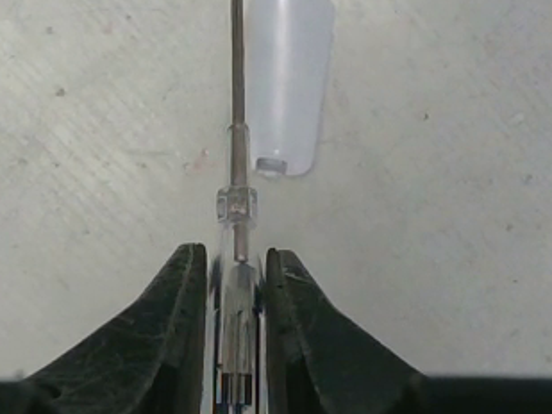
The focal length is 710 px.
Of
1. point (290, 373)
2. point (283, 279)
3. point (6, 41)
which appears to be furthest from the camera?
point (6, 41)

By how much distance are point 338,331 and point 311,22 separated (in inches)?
6.09

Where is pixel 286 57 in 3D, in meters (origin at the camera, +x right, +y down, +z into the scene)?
(0.003, -0.050, 0.232)

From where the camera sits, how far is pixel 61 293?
0.813 ft

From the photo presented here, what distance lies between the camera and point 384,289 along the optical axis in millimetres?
251

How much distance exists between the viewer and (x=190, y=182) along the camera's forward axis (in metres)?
0.24

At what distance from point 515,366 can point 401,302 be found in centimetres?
4.9

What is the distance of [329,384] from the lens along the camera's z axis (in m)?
0.08

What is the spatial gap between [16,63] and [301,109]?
97 millimetres

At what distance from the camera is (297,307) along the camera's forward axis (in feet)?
0.35

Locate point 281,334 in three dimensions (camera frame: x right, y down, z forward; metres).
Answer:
(0.001, 0.017, 0.096)

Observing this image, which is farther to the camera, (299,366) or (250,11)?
(250,11)

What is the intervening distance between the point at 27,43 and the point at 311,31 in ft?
0.31

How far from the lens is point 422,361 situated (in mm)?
257

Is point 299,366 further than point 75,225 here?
No

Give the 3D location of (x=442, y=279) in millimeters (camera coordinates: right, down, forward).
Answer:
(58, 25, 251)

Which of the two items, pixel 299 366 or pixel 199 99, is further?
pixel 199 99

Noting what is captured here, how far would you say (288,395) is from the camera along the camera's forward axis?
7.6 cm

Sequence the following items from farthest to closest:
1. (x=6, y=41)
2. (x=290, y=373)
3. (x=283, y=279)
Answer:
(x=6, y=41)
(x=283, y=279)
(x=290, y=373)

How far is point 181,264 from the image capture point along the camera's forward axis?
0.421 ft

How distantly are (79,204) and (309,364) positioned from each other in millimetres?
174

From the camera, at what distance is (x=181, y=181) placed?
241 mm
